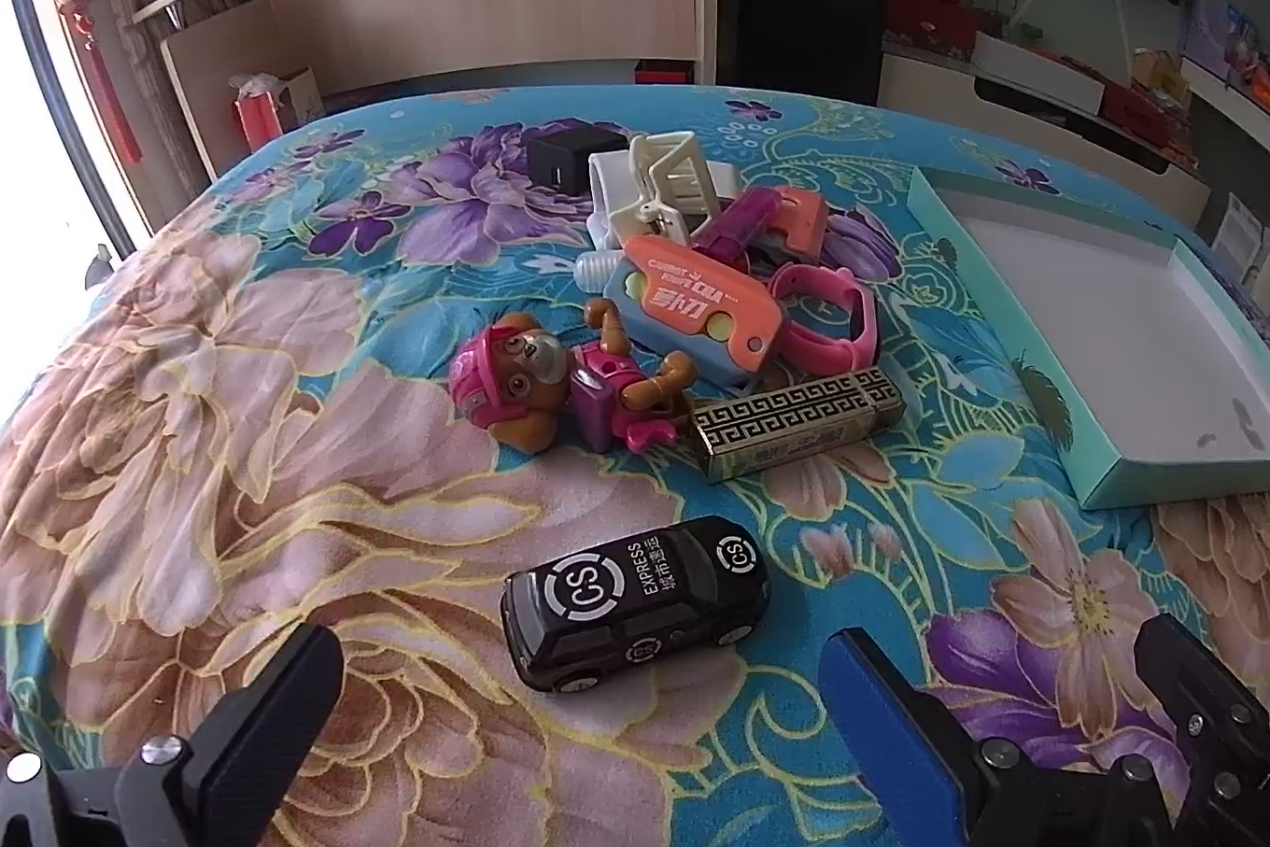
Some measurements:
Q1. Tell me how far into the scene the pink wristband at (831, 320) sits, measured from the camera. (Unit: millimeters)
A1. Looks like 227 millimeters.

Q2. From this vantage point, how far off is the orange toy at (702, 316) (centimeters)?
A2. Approximately 19.8 centimeters.

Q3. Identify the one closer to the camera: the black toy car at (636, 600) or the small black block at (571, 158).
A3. The black toy car is nearer.

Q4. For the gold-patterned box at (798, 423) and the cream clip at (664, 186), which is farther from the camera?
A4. My answer is the cream clip.

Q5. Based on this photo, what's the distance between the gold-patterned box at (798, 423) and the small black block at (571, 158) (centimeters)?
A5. Estimated: 21.4 centimeters.

